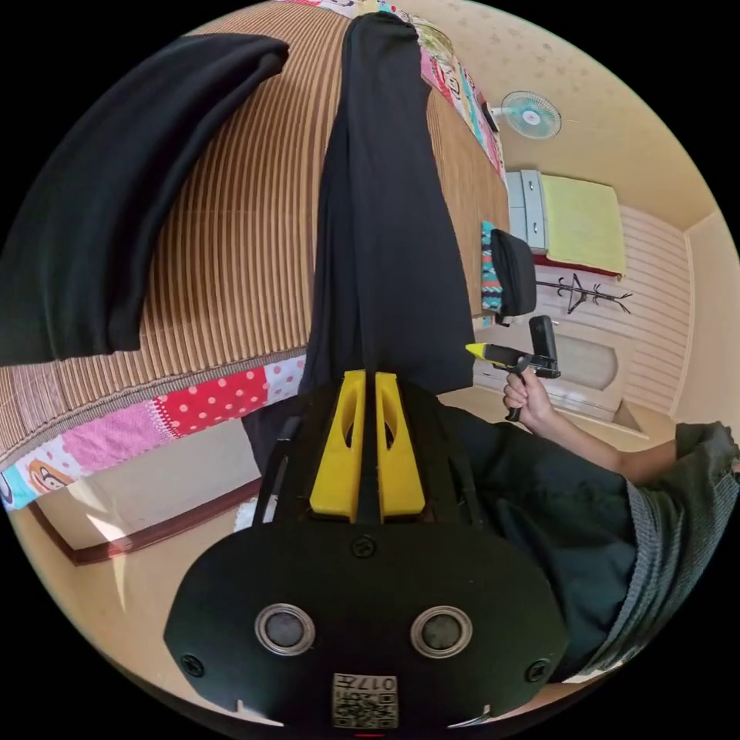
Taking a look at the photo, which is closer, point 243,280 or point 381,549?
point 381,549

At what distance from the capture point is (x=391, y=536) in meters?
0.049

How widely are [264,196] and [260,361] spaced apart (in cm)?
20.5

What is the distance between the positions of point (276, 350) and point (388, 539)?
254mm

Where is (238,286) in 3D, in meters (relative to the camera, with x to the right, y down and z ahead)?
(-0.149, -0.102, 0.201)

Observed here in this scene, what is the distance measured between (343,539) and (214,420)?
10.20 inches

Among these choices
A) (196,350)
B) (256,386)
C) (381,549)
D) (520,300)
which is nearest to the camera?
(381,549)

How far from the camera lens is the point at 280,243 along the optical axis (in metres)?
0.221

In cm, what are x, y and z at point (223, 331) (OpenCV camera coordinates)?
(-16.4, -5.1, 20.2)

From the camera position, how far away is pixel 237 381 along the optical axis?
0.755 feet

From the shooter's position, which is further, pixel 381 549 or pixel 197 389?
pixel 197 389

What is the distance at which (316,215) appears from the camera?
0.240 m

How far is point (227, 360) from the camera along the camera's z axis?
8.40 inches

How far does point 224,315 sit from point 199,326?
3.1cm

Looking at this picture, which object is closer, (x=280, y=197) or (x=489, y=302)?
(x=280, y=197)

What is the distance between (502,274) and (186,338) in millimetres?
952

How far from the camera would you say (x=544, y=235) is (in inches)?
56.86

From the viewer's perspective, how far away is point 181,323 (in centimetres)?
16.6

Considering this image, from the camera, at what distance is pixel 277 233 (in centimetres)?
21.4

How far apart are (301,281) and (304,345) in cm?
8.5

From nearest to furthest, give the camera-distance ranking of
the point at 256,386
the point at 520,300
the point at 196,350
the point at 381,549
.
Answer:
the point at 381,549
the point at 196,350
the point at 256,386
the point at 520,300

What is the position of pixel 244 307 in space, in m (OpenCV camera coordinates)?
(-0.145, -0.080, 0.213)

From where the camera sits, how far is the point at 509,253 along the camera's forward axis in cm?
64.1
